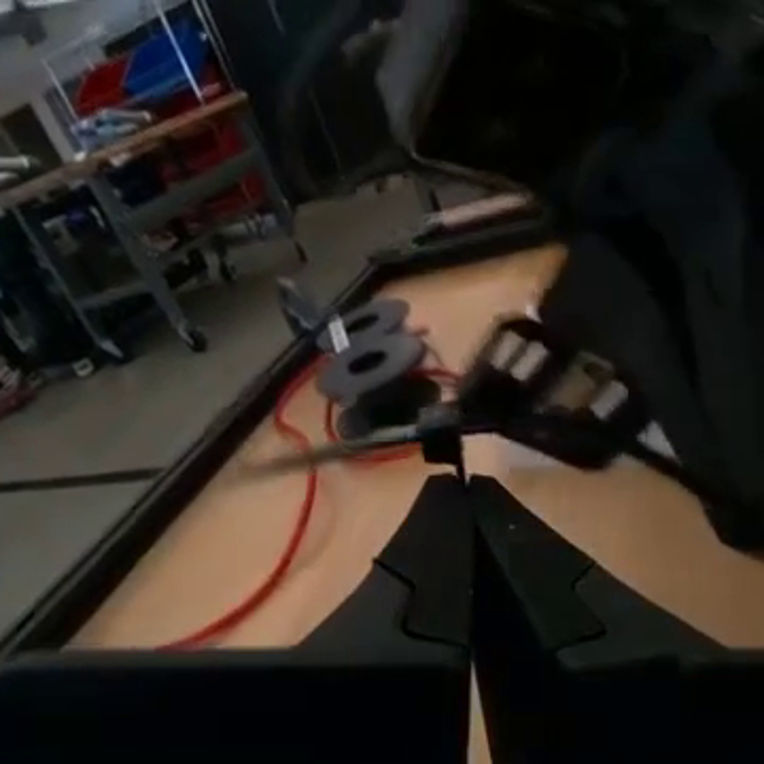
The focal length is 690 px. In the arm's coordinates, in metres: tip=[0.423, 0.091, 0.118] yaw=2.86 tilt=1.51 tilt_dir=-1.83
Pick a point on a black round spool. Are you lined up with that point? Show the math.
Black round spool: at (380, 391)
Where the gripper would land if lowered vertically: below the image
Gap right in the image: about -0.058 m
Gap up in the image: about 0.254 m
Image right, in the arm's axes = (cos(yaw), sin(yaw)) = (cos(2.86), sin(2.86)) = (-0.961, 0.278)
Image up, in the arm's axes = (-sin(yaw), cos(yaw)) = (-0.278, -0.961)
Move = gap right * image right + gap up * image up = -0.058 * (-0.961, 0.278) + 0.254 * (-0.278, -0.961) = (-0.015, -0.260) m
New position = tip + move = (0.423, 0.091) + (-0.015, -0.260) = (0.408, -0.169) m
Distance to move = sqrt((-0.015)^2 + (-0.260)^2) = 0.260 m
Lined up (within 0.02 m)? 0.260 >= 0.02, so no
